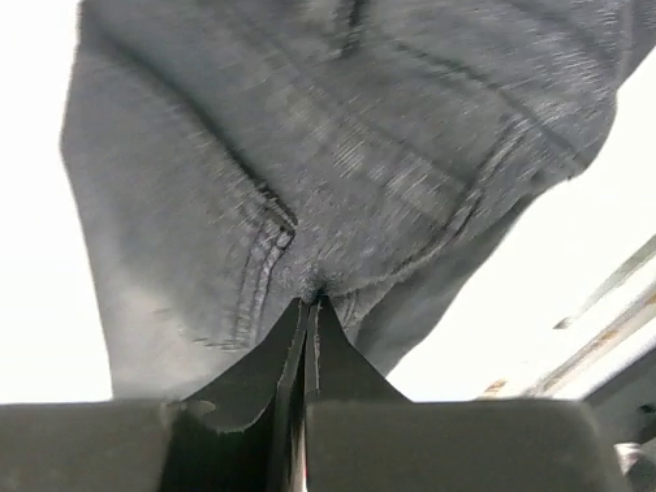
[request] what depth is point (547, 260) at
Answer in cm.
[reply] The camera is 20.7 cm from point (547, 260).
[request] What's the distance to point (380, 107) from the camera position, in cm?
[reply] That's 14.0 cm.
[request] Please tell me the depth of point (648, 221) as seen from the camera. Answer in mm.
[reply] It's 181 mm away.
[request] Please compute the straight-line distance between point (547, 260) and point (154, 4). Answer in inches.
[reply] Just about 6.7 in.
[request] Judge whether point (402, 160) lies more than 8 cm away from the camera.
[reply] Yep
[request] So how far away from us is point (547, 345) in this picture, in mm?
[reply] Approximately 236 mm.
